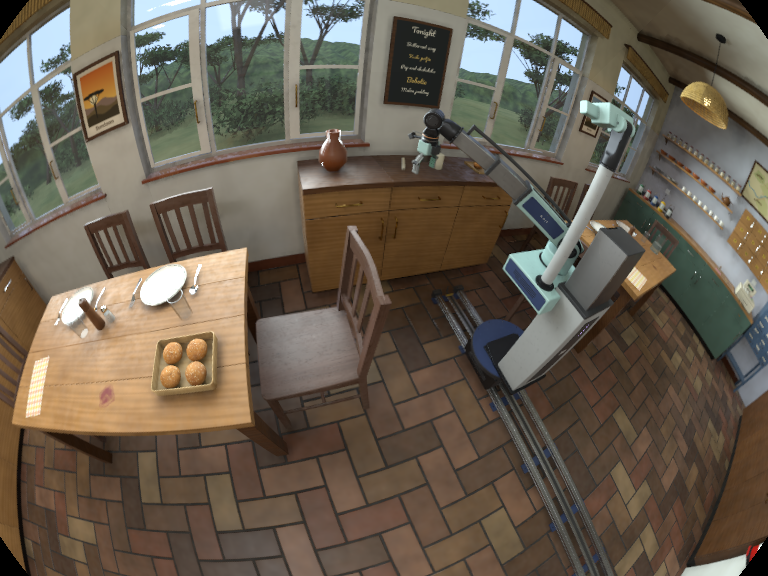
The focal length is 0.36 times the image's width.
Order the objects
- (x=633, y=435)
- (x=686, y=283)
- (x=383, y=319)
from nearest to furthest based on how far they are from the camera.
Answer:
(x=383, y=319) → (x=633, y=435) → (x=686, y=283)

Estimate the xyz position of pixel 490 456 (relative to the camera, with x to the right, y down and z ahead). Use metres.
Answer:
(0.602, 0.953, 1.277)

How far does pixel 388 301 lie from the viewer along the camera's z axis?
2.603ft

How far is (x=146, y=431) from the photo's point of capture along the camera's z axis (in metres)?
0.540

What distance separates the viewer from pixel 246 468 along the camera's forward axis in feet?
3.614

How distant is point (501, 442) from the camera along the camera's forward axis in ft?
4.382

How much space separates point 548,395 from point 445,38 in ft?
8.020

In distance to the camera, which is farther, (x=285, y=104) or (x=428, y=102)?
(x=428, y=102)

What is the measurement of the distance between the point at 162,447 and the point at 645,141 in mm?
6189

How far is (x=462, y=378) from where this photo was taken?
5.343 feet

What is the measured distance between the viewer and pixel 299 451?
1224 mm

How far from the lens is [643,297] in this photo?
2.007m

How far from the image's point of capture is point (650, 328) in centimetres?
208.0

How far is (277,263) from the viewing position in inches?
83.40

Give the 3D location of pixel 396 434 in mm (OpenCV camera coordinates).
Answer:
(68, 797, 1355)

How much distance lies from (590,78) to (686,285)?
3081 mm

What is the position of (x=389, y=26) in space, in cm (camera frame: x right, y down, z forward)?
(3.2, -153.0, 109.7)

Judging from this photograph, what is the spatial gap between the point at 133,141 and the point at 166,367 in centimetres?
146.4

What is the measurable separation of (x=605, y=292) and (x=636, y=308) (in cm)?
232.6

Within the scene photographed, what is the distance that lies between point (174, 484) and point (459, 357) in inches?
76.25

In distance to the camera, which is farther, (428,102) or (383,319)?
(428,102)

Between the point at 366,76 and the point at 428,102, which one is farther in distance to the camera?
the point at 428,102

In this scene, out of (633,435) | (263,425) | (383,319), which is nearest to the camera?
(383,319)
